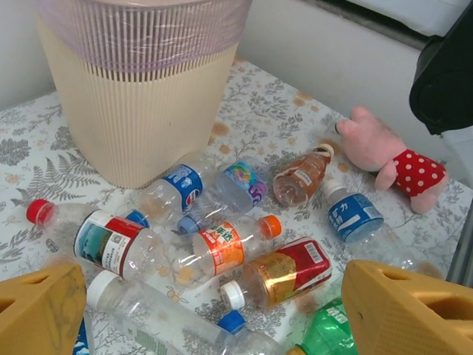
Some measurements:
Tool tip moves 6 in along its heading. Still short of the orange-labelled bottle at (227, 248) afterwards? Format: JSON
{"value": true}
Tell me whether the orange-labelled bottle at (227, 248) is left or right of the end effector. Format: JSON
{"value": "right"}
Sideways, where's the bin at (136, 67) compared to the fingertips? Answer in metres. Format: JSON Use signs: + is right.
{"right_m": -0.076}
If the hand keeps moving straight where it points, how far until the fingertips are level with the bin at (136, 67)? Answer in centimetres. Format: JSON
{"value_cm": 26.6}
